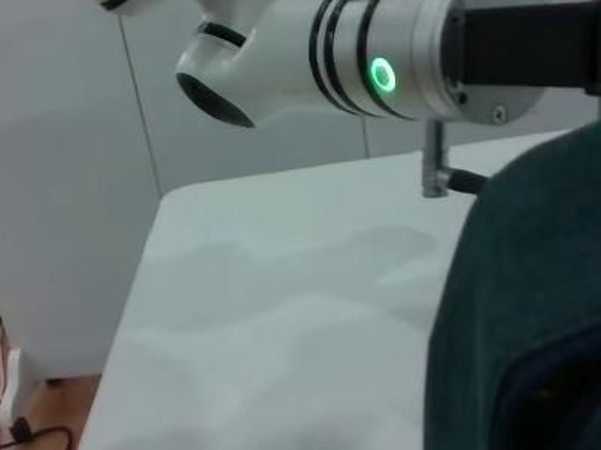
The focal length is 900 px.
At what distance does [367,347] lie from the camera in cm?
49.4

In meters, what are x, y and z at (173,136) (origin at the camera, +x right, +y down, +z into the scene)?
(-0.197, -0.138, 1.397)

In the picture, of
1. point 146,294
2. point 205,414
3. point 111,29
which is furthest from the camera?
point 111,29

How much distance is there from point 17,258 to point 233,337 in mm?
1138

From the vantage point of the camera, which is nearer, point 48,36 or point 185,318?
point 185,318

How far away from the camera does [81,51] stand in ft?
4.428

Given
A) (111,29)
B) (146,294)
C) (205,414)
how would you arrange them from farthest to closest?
(111,29) → (146,294) → (205,414)

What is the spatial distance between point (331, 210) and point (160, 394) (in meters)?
0.253

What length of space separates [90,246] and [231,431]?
45.10 inches

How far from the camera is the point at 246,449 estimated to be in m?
0.418

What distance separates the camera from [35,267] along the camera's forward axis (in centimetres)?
156.5

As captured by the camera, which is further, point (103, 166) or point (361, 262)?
point (103, 166)

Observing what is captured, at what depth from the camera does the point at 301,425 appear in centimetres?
43.0

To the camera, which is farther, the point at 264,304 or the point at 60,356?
the point at 60,356

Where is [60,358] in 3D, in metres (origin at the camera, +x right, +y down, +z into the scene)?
(-0.447, 0.249, 1.660)

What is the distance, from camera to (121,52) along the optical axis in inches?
52.89

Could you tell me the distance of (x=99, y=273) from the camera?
1.555 metres

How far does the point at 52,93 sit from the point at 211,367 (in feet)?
3.289

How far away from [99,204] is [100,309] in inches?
8.47

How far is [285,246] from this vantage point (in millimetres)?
628

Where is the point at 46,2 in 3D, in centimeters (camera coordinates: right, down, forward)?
(-37.3, -32.8, 131.9)

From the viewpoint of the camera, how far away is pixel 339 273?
58.4 centimetres

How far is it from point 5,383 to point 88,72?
2.370ft
